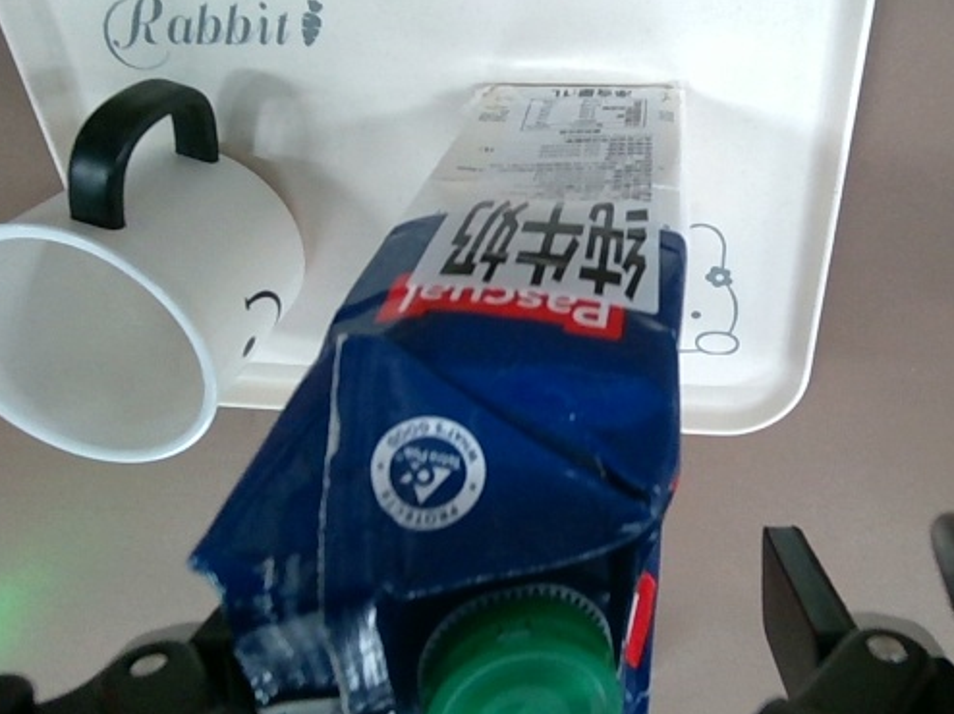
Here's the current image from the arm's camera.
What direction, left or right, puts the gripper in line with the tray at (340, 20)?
left

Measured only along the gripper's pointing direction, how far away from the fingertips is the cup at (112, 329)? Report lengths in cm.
12.1 centimetres

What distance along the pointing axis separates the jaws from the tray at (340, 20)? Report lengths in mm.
119 millimetres

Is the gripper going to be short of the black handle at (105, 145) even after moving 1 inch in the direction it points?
yes

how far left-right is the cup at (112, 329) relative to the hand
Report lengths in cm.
16.9 centimetres to the left

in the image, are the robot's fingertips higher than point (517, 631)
yes

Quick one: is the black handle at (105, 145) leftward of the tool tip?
yes

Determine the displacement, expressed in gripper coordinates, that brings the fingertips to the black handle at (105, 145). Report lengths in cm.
13.3 centimetres to the left / 8.9 centimetres up / 6.8 centimetres forward

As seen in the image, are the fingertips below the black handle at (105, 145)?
yes

